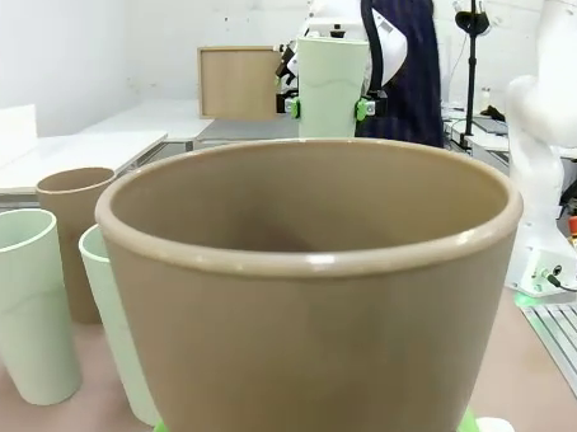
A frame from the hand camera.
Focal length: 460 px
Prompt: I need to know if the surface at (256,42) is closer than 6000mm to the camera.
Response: yes

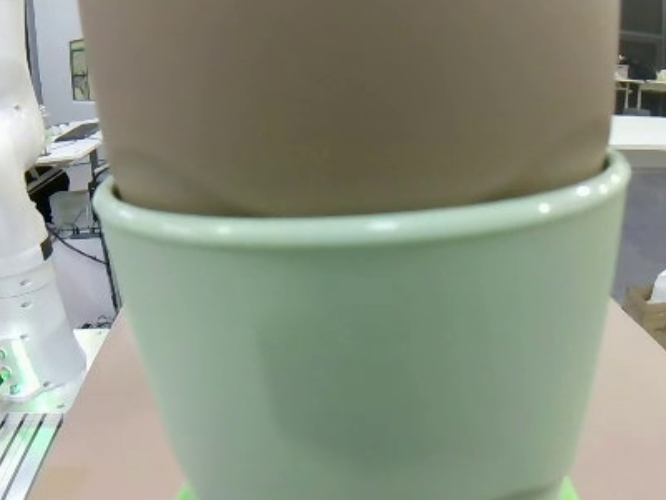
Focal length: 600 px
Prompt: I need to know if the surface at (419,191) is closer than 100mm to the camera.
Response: yes

